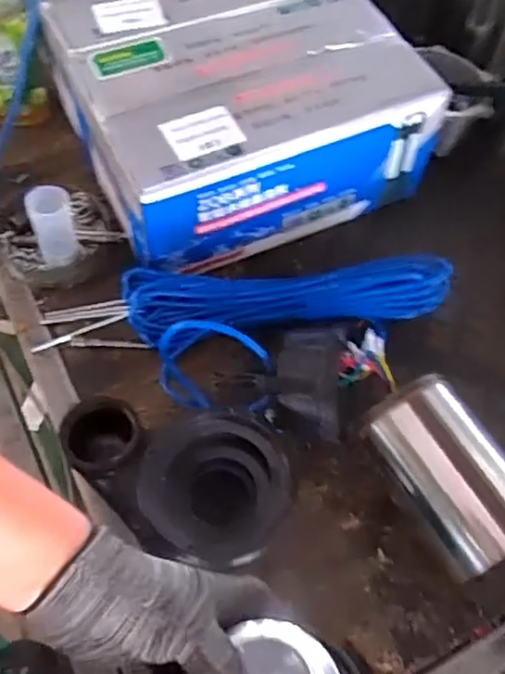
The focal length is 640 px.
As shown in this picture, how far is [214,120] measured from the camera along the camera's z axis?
71.7 centimetres

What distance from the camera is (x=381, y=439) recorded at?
2.055ft

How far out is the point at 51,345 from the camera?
0.76 meters

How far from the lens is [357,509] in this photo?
2.215 ft

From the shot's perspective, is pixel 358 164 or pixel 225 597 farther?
pixel 358 164

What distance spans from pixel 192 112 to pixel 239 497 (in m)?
0.42

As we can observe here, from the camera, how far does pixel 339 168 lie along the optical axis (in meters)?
0.79

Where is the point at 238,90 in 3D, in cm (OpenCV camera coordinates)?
(-1.6, -28.0, 74.9)

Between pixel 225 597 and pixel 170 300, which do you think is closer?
pixel 225 597

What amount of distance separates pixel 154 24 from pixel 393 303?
0.45 m

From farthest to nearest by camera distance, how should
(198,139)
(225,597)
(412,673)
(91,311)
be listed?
(91,311) > (198,139) > (412,673) > (225,597)

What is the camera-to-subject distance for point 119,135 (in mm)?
713

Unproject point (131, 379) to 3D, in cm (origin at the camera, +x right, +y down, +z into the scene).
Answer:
(-14.1, 5.0, 74.8)

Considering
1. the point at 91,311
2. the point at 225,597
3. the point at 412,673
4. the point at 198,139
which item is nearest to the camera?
the point at 225,597

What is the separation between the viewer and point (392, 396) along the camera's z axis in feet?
2.06

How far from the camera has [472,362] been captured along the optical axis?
0.78 metres

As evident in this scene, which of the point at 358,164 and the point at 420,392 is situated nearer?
the point at 420,392

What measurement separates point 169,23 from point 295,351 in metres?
0.46

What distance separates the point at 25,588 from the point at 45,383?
397 mm

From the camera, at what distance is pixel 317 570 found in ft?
2.11

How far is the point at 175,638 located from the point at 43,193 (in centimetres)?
52.3

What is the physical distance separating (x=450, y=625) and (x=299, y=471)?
216 millimetres

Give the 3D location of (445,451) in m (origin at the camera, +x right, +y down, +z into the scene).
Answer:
(0.183, 0.109, 0.602)
